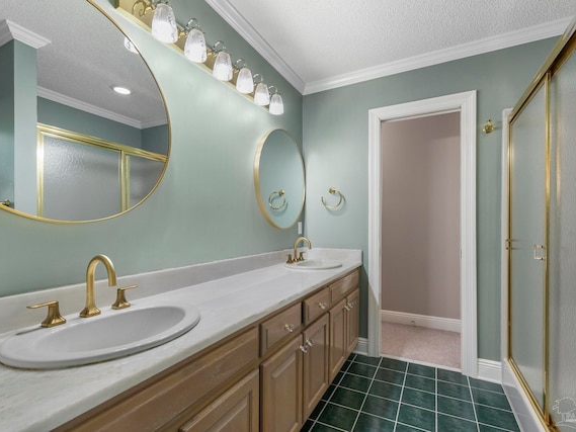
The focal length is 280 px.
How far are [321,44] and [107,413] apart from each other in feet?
7.69

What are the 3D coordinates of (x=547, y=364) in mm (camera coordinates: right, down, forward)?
(1157, 665, 1245)

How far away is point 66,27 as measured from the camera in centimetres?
99

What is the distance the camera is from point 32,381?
57cm

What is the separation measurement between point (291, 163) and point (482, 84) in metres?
1.57

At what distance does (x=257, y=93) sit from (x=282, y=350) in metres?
1.58

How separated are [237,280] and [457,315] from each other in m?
2.53

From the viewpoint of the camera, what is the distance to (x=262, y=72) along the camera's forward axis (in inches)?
83.5

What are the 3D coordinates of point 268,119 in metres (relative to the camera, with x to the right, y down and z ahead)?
(-0.15, -0.76, 2.19)

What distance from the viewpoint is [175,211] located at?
140cm

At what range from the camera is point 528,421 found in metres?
1.39

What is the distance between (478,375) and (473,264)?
0.82 m

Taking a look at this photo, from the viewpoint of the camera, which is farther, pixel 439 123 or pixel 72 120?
pixel 439 123

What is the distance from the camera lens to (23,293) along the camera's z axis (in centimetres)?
87

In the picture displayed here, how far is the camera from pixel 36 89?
2.99ft

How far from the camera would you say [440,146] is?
299 centimetres

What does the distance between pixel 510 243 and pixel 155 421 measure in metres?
2.20

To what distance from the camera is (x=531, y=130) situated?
1502 millimetres

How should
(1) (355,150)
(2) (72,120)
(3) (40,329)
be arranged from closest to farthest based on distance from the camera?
(3) (40,329), (2) (72,120), (1) (355,150)

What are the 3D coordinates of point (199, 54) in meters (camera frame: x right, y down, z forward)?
(-0.44, -0.81, 1.38)

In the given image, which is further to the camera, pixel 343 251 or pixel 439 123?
pixel 439 123

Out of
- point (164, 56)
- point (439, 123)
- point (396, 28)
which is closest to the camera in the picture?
point (164, 56)

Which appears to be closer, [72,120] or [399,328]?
[72,120]
